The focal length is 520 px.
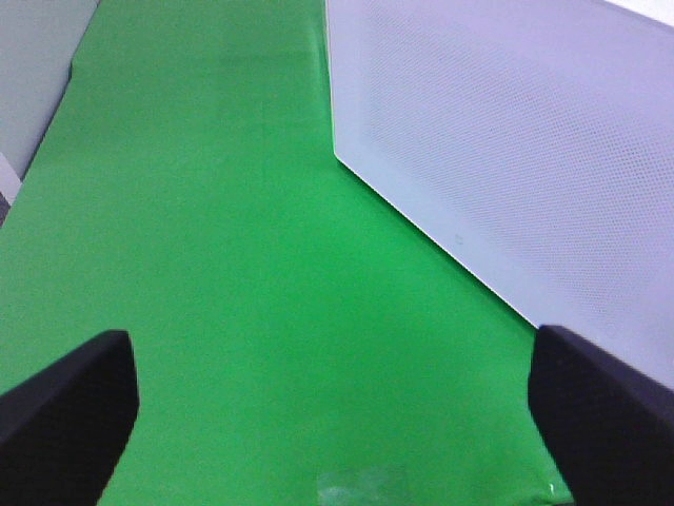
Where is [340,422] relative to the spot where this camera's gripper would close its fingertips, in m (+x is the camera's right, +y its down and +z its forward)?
(0.004, 0.107, 0.257)

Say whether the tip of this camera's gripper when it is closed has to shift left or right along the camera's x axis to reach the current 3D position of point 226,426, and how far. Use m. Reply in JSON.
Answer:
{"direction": "left", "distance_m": 0.078}

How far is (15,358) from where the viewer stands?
42.6cm

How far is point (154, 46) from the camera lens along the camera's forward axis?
0.761 meters

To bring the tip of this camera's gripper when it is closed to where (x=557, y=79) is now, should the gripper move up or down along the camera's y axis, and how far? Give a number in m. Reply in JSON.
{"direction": "up", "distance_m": 0.116}

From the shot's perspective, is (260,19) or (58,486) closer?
(58,486)

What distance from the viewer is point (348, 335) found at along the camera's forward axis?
0.425 metres

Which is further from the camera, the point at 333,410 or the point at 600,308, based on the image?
the point at 333,410

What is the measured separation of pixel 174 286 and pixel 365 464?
0.747 feet

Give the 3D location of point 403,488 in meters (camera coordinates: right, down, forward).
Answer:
(0.045, 0.170, 0.344)

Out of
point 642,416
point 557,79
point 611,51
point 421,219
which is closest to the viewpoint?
point 642,416

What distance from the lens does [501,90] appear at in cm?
33.1

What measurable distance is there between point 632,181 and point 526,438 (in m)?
0.190

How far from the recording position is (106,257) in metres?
0.496

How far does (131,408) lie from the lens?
11.8cm

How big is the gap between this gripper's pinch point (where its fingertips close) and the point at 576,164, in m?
0.246

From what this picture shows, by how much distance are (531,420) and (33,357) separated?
389 millimetres

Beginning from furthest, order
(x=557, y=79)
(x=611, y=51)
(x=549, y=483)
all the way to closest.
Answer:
(x=549, y=483) > (x=557, y=79) > (x=611, y=51)

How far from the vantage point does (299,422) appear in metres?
0.379

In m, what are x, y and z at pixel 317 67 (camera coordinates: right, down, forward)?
(-0.024, -0.219, 0.704)

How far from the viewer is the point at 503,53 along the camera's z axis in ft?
1.037

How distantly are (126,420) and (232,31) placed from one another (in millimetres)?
758

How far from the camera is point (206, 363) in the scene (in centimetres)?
41.5

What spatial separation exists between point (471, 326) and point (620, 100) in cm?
21.7

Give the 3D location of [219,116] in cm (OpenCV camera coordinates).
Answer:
(-14.2, -13.9, 64.0)

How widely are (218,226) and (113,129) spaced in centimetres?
22.5

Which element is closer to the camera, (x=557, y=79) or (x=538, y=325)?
(x=557, y=79)
